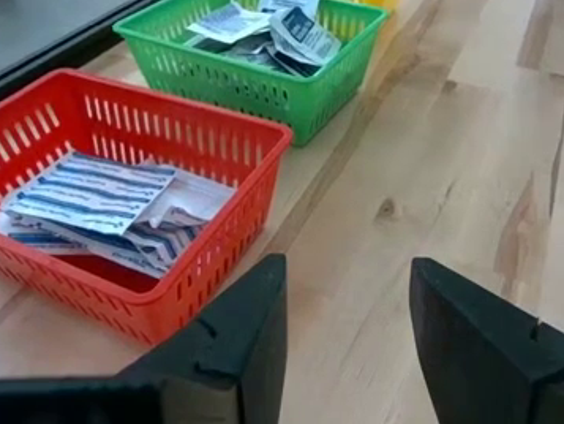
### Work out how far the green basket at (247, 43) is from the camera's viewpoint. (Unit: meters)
0.330 m

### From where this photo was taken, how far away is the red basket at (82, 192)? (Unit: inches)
9.9 in

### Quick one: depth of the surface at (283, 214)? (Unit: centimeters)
28.7 cm

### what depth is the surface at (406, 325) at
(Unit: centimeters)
23.2 cm

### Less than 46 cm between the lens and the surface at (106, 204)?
yep

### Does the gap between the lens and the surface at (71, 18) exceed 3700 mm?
nope

